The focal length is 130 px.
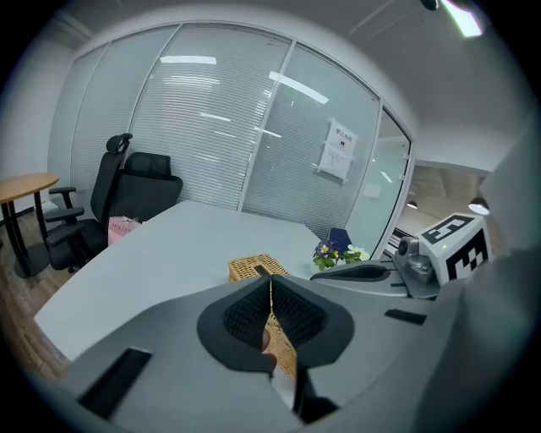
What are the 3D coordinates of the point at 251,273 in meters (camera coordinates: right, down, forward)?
(-0.038, 0.132, 0.264)

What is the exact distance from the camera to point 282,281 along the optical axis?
9.5 cm

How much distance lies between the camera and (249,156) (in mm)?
866

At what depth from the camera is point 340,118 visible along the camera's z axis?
895 mm

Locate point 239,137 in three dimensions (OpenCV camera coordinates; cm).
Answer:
(-20.5, -53.8, 81.1)

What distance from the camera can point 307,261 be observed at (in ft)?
1.78

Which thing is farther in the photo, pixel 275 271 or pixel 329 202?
pixel 329 202

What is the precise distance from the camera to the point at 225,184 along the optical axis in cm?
89.3

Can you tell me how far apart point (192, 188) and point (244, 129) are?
0.57m

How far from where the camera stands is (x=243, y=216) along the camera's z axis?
866 mm

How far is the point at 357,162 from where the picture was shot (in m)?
1.06

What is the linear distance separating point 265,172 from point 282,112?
49.1 centimetres

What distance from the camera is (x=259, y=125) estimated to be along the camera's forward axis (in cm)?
80.9

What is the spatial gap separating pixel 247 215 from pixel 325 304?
0.89 meters

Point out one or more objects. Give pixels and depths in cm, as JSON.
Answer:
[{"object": "box", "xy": [252, 271], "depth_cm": 27.4}]

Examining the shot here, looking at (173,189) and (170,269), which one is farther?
(173,189)

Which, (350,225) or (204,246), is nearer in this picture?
(204,246)

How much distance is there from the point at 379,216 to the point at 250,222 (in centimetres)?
173.2
